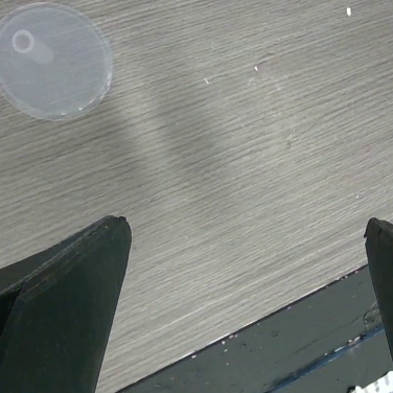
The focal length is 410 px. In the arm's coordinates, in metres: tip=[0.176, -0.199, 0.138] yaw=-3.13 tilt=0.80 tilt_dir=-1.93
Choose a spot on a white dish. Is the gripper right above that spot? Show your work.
White dish: pixel (49, 62)
Spot straight below the gripper: (180, 178)
Gap right in the image: about -0.072 m
Gap up in the image: about 0.071 m
Image right, in the arm's axes = (cos(yaw), sin(yaw)) = (cos(-3.13), sin(-3.13)) = (-1.000, -0.012)
Image up, in the arm's axes = (-sin(yaw), cos(yaw)) = (0.012, -1.000)
Move = gap right * image right + gap up * image up = -0.072 * (-1.000, -0.012) + 0.071 * (0.012, -1.000) = (0.073, -0.070) m
Goal = tip + move = (0.176, -0.199) + (0.073, -0.070) = (0.249, -0.269) m
Length of the move = sqrt(0.073^2 + (-0.070)^2) = 0.101 m
Lined up (within 0.02 m)? 0.101 >= 0.02, so no
